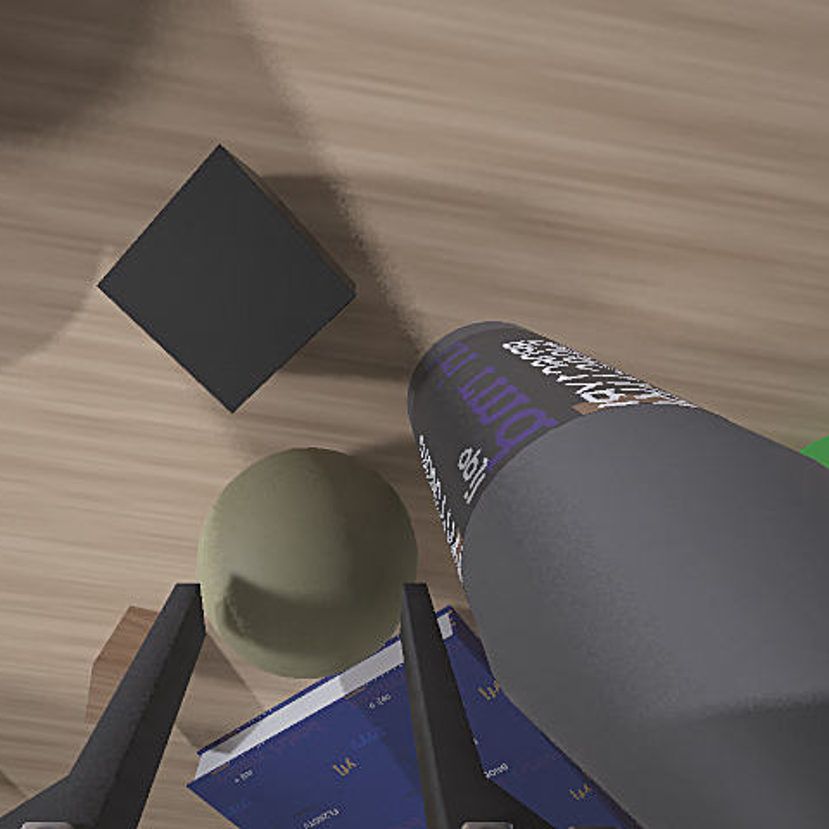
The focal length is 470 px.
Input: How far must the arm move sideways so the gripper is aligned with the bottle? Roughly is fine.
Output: Maybe 0.04 m to the right.
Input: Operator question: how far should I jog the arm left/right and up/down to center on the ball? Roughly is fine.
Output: Shift it 0.00 m to the right and 0.01 m up.
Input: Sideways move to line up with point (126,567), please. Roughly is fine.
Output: Best guess: 0.08 m to the left.
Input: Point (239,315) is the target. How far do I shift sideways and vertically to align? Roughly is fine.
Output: I'd say 0.01 m to the left and 0.07 m up.
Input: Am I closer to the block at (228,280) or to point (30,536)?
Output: the block at (228,280)
